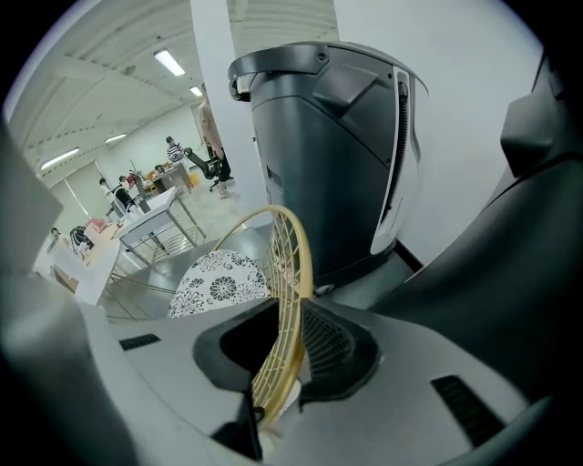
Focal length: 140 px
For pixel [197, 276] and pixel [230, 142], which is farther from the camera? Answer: Pixel [230, 142]
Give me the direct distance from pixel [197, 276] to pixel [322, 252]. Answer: ~506 mm
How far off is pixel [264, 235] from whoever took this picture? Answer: ~1262 mm
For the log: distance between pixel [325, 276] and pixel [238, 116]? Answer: ~1126 mm
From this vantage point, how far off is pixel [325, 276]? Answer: ~676 mm
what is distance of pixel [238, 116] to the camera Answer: ~727 mm
